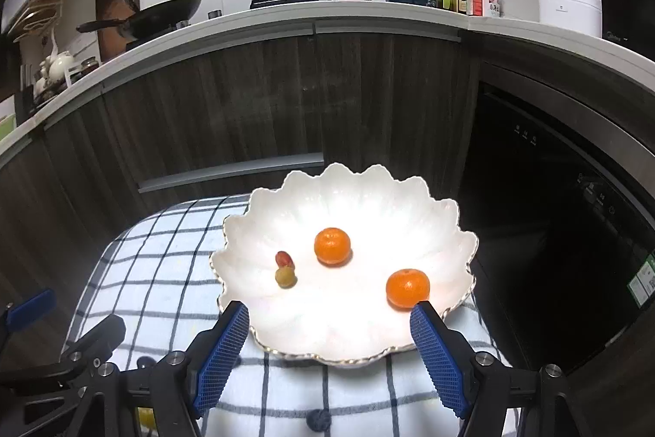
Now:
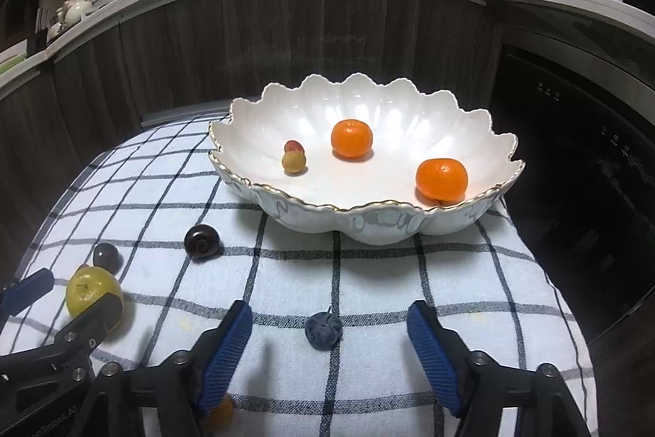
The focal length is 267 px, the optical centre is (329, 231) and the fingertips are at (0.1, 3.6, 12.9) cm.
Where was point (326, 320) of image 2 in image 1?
[320, 414]
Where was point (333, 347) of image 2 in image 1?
[325, 430]
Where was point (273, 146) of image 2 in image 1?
[266, 257]
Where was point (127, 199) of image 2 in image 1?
[148, 306]
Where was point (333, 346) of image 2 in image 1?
[326, 429]
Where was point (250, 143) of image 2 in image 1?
[245, 258]
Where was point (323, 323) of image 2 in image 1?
[318, 416]
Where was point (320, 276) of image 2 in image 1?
[313, 381]
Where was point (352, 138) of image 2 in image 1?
[332, 249]
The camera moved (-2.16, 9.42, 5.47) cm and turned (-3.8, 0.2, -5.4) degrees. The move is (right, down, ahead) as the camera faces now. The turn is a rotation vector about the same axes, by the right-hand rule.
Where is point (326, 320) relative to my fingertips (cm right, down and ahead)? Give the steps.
Match in image 1: (320, 414)
Lens distortion: too large to triangulate
Depth ≈ 14.5 cm
Right of the camera ≈ -0.2 cm
Down from the camera ≈ 5.0 cm
Offset = (right, down, depth) - fingertips = (-0.2, 5.0, 14.5) - (0.1, 3.6, 12.9) = (-0.3, 1.4, 1.6) cm
Between the fingers? maybe
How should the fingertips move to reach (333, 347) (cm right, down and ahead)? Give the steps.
Match in image 1: (325, 430)
Lens distortion: too large to triangulate
Depth ≈ 14.4 cm
Right of the camera ≈ 0.2 cm
Down from the camera ≈ 6.7 cm
Offset = (right, down, depth) - fingertips = (0.2, 6.7, 14.4) - (0.1, 3.6, 12.9) = (0.1, 3.1, 1.5) cm
Between the fingers? no
